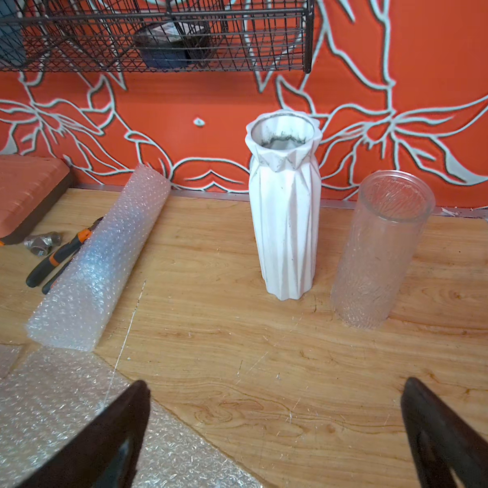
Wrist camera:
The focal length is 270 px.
1. After the gripper moves 0.094 m in its pointing direction, are the fingertips beyond the point level with the bubble wrap at (69,319)? Return JSON.
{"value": false}
2. Should the gripper move up or down in the image if it needs to get away from the white vase at (283,134)? Return JSON.
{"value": "down"}
3. quick one: does the white vase at (283,134) move right or left to get to the bubble wrap at (69,319)? Return JSON.
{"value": "left"}
4. Take the bubble wrap at (69,319) as the reference point: in the frame, is the white vase at (283,134) up or down from it? Return JSON.
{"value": "up"}
